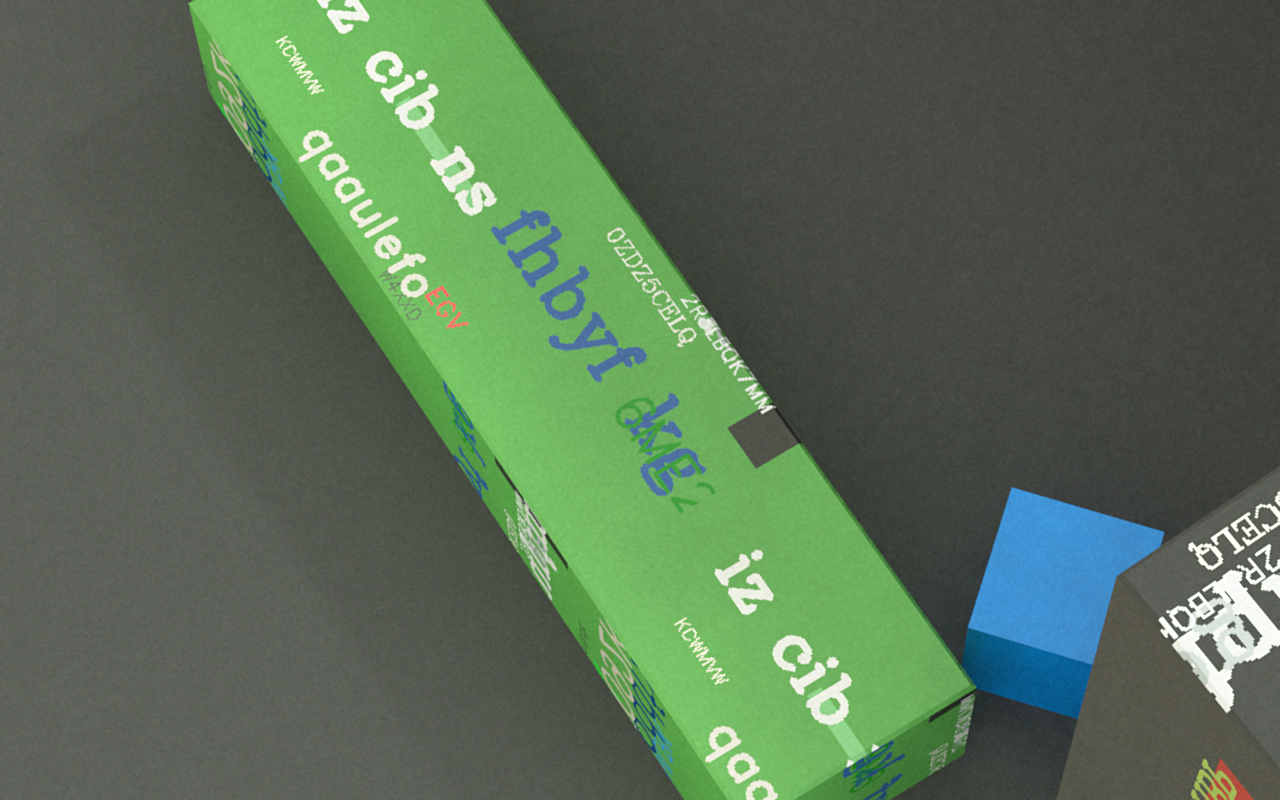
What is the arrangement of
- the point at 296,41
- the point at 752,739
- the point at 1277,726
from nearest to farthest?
the point at 1277,726 → the point at 752,739 → the point at 296,41

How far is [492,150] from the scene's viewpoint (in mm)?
733

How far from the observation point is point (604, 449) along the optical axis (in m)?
0.707

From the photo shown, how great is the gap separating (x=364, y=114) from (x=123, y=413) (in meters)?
0.076

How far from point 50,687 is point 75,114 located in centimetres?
12.2

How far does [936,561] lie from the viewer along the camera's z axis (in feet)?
2.418

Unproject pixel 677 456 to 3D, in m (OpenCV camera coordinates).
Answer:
(0.007, 0.010, 0.706)

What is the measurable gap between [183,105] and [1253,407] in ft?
0.726

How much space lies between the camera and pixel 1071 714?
723 millimetres

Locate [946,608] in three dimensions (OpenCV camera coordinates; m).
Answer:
(0.058, 0.039, 0.733)

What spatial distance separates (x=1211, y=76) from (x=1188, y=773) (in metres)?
0.231

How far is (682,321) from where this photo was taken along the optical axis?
28.24 inches

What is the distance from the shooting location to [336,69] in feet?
2.428

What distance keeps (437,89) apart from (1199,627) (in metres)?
0.234

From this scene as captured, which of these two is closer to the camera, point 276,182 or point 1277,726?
point 1277,726

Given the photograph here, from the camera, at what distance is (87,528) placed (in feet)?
2.435

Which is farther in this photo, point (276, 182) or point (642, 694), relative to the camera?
point (276, 182)

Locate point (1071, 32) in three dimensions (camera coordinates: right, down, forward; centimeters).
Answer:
(8.7, -7.4, 78.4)

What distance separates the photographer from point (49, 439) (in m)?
0.750

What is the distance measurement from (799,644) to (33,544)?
154 millimetres

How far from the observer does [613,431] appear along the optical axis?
70.8cm

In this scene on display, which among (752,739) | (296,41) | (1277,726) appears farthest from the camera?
(296,41)
